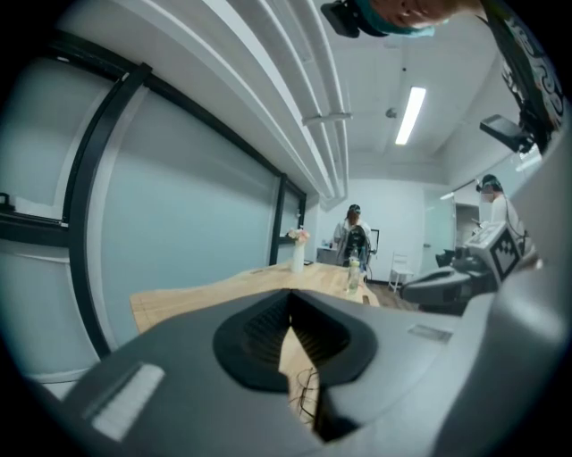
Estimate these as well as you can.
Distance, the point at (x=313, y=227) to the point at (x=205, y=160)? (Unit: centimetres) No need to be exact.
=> 218 cm
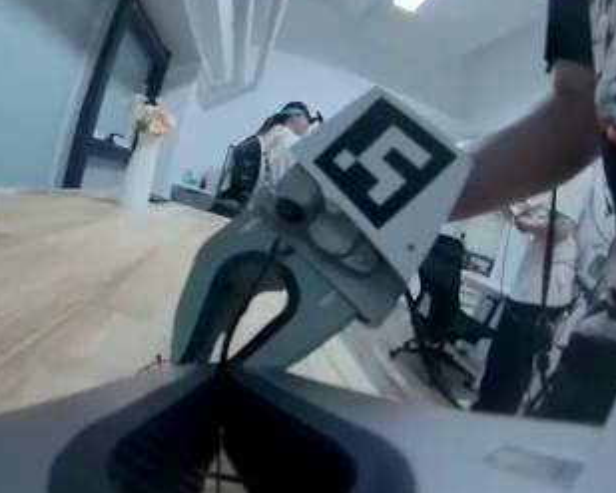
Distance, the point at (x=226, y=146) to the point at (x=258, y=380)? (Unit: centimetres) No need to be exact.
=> 366 cm
